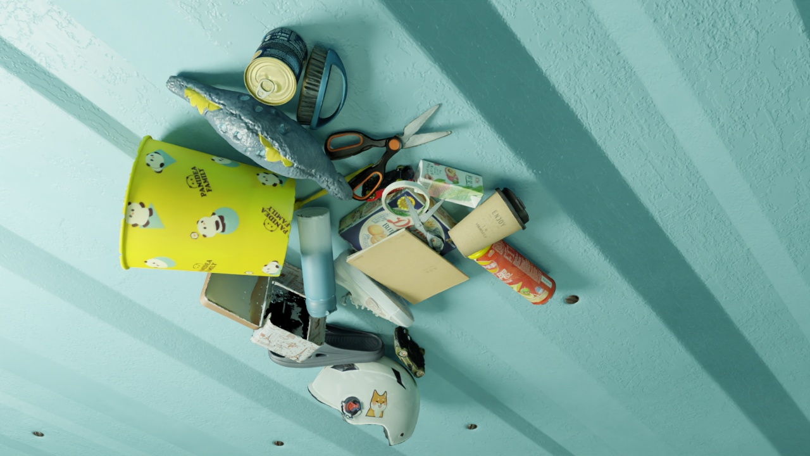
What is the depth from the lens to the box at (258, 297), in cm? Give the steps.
Opposite edges: (206, 274), (315, 353)
Real span parallel to the image plane ≈ 27.3 cm
Span in the image = √((315 - 206)² + (353 - 274)²) = 135 px
Focal length ≈ 580 px
Distance from the camera = focal length × real span / span in the image = 580 × 27.3 / 135 = 117.3 cm
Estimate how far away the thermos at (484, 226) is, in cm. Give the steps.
Opposite edges: (460, 253), (520, 200)
Real span parallel to the image plane ≈ 14.9 cm
Span in the image = √((520 - 460)² + (253 - 200)²) = 80 px
Distance from the camera = focal length × real span / span in the image = 580 × 14.9 / 80 = 108.0 cm
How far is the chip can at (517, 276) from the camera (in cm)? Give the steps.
Opposite edges: (482, 249), (551, 297)
Real span parallel to the image plane ≈ 17.3 cm
Span in the image = √((551 - 482)² + (297 - 249)²) = 84 px
Distance from the camera = focal length × real span / span in the image = 580 × 17.3 / 84 = 119.5 cm
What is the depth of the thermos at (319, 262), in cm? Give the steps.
Opposite edges: (312, 207), (323, 317)
Real span parallel to the image plane ≈ 21.7 cm
Span in the image = √((323 - 312)² + (317 - 207)²) = 111 px
Distance from the camera = focal length × real span / span in the image = 580 × 21.7 / 111 = 113.4 cm
